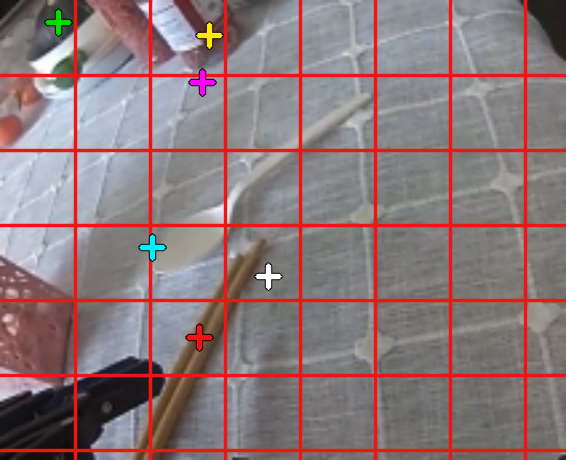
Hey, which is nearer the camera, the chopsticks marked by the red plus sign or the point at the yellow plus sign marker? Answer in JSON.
{"result": "chopsticks marked by the red plus sign"}

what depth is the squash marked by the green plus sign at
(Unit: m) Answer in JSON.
{"result_m": 0.44}

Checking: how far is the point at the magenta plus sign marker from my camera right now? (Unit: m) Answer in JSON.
{"result_m": 0.39}

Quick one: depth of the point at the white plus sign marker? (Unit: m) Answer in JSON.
{"result_m": 0.25}

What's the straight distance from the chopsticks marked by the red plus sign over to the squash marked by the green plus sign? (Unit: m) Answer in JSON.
{"result_m": 0.40}

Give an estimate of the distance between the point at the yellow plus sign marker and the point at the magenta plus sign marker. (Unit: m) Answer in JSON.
{"result_m": 0.04}

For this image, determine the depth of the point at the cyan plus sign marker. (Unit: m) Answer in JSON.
{"result_m": 0.31}

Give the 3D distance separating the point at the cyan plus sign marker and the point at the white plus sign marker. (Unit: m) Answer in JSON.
{"result_m": 0.10}

